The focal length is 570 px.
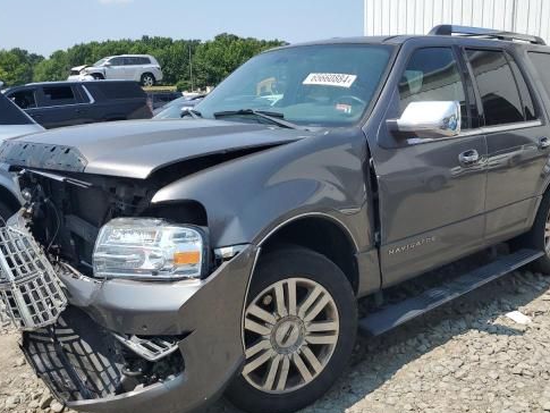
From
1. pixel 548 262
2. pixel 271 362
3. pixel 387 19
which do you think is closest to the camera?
pixel 271 362

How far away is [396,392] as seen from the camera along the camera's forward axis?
305 cm

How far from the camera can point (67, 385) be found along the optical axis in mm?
2456

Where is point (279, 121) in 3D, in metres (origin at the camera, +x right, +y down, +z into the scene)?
(0.03, -0.47, 3.19)

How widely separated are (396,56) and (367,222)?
1.09 m

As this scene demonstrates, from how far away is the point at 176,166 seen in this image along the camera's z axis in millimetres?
2442

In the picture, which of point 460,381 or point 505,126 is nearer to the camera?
point 460,381

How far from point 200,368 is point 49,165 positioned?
3.74ft

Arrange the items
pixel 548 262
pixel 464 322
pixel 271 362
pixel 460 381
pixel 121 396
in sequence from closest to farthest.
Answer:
pixel 121 396
pixel 271 362
pixel 460 381
pixel 464 322
pixel 548 262

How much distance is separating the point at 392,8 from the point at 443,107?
20.3 meters

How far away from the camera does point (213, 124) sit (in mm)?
3120

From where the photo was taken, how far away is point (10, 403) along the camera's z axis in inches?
118

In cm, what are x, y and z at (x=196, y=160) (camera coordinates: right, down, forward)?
(-34, -20, 249)

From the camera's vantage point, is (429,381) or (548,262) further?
(548,262)

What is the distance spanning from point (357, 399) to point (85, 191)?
5.75 ft

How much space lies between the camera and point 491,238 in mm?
4058

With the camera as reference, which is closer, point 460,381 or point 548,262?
point 460,381

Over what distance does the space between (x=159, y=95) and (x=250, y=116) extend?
20207 mm

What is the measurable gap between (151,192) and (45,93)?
435 inches

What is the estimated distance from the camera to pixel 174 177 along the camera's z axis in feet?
7.99

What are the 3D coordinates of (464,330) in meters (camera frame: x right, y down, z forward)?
(1.27, 0.83, 3.78)

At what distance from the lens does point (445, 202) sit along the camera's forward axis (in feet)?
11.5

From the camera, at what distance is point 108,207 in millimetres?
2542
